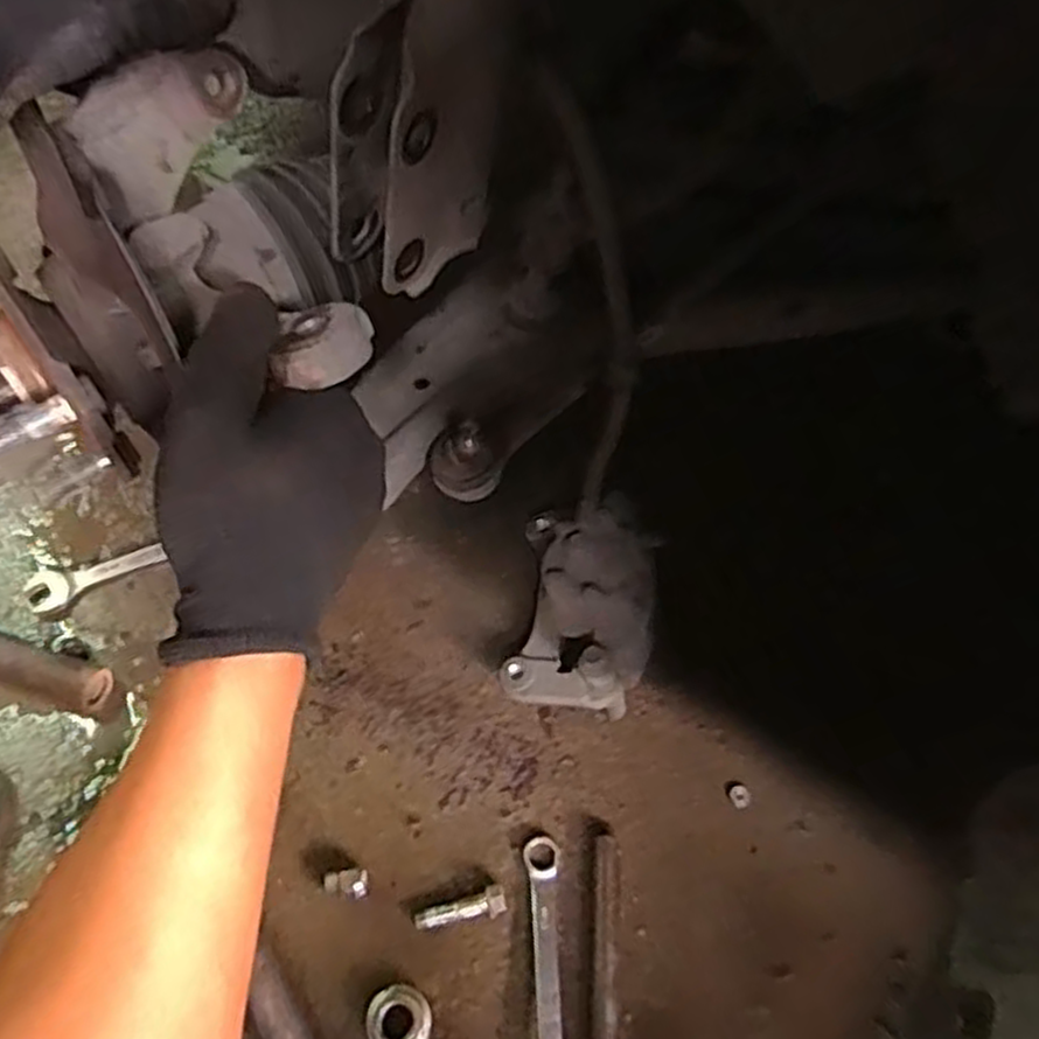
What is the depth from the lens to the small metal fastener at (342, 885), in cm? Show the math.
Edge pixels: (322, 883), (368, 883)
Actual span across the view: about 3.2 cm
Apparent span = 368 - 322 = 46 px
Focal length: about 880 px
Distance from the camera = focal length * actual span / apparent span = 880 * 3.2 / 46 = 61.2 cm
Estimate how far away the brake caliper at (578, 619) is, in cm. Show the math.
Edge pixels: (616, 493), (574, 708)
Actual span across the view: about 15.8 cm
Apparent span = sqrt((616 - 574)^2 + (708 - 493)^2) = 219 px
Distance from the camera = focal length * actual span / apparent span = 880 * 15.8 / 219 = 63.5 cm
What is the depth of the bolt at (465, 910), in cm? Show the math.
Edge pixels: (415, 927), (505, 895)
Actual span across the view: about 6.4 cm
Apparent span = sqrt((505 - 415)^2 + (927 - 895)^2) = 96 px
Distance from the camera = focal length * actual span / apparent span = 880 * 6.4 / 96 = 58.7 cm
